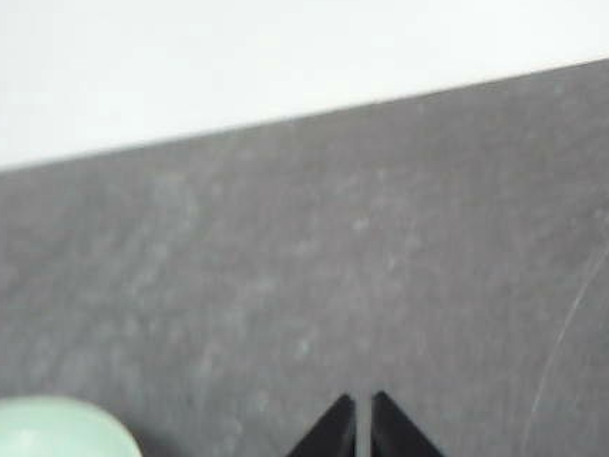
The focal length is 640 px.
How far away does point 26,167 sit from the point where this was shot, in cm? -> 78.6 cm
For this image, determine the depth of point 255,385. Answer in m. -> 0.343 m
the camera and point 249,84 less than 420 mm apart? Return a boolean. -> false
